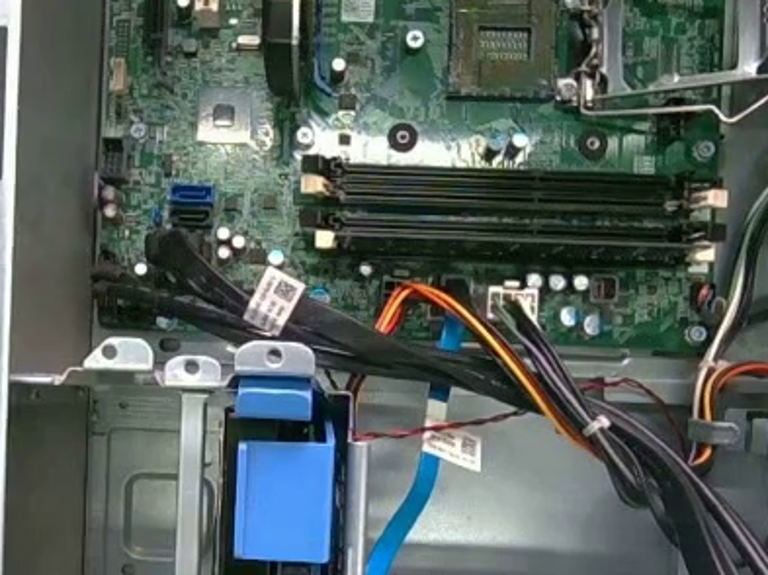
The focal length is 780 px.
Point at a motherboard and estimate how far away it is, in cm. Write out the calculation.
Location: (348, 98)
Edge pixels: (104, 119), (720, 137)
Span in the image = √((720 − 104)² + (137 − 119)²) = 616 px
True span ≈ 24.5 cm
Distance from the camera = focal length × true span ÷ span in the image = 780 × 24.5 ÷ 616 = 31.0 cm
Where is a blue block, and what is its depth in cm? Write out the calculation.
Location: (284, 480)
Edge pixels: (282, 559), (286, 442)
Span in the image = √((286 − 282)² + (559 − 442)²) = 117 px
True span ≈ 2.6 cm
Distance from the camera = focal length × true span ÷ span in the image = 780 × 2.6 ÷ 117 = 17.3 cm
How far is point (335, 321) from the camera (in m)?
0.248
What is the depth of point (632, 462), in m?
0.251
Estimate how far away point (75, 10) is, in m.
0.272
